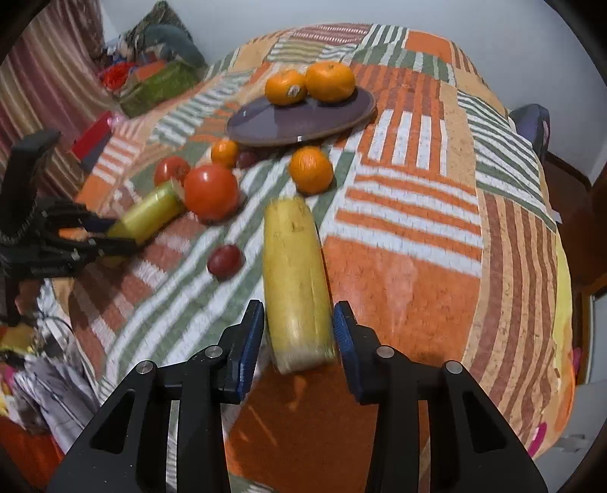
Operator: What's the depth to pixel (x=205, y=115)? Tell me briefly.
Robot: Around 0.35 m.
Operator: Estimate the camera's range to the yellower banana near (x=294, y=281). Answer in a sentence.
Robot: The depth is 0.11 m.
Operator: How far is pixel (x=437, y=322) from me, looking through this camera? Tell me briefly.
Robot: 0.12 m or so.
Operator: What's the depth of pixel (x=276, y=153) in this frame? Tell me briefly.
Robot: 0.23 m.
